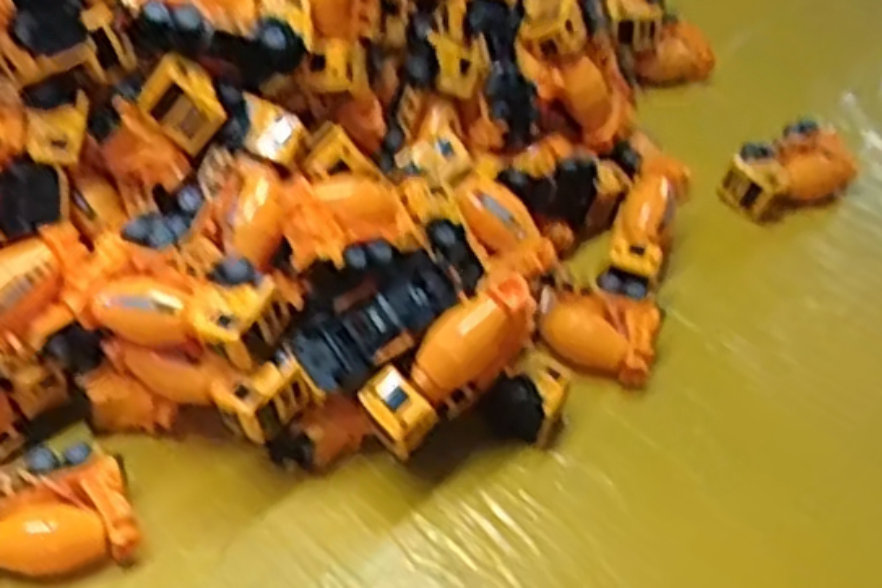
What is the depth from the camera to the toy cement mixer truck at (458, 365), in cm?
52.3
